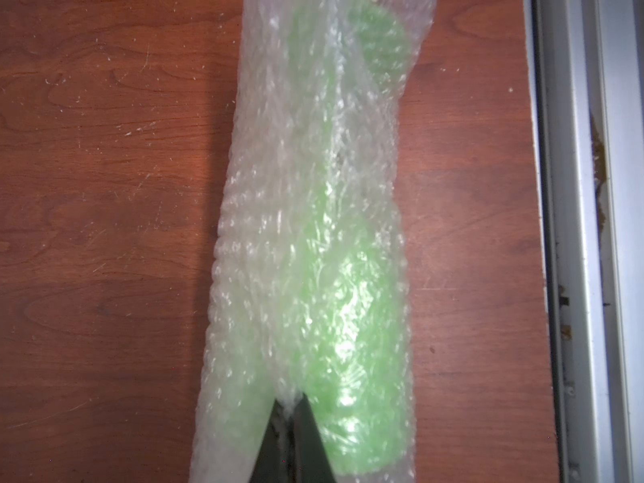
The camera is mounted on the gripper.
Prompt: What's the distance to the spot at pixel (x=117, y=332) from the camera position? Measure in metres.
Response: 0.164 metres

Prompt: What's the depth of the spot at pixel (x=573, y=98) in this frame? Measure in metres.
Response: 0.190 metres

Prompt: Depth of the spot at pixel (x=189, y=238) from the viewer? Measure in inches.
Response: 6.7 inches

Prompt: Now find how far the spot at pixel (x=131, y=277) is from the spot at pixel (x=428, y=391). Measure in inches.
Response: 7.9 inches

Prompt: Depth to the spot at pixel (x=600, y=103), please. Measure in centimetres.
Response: 18.9 centimetres

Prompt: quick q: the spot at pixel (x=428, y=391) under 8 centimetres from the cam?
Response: no

